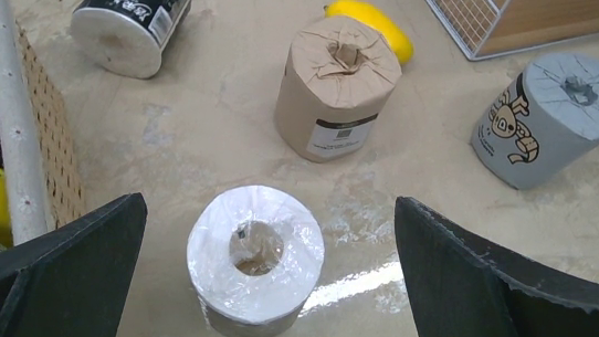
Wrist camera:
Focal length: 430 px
### Treated as a south-up map, would the grey roll near <566, 104> lie to the north of the yellow fruit near <403, 46>?
yes

### Does moving the grey roll near <566, 104> a short way to the left in the image take it farther from the yellow fruit near <403, 46>?
no

### If the image were wrongly displayed as its mirror image, which way would one look from the grey roll near <566, 104> to find the tan roll near <343, 71>, right or left?
right

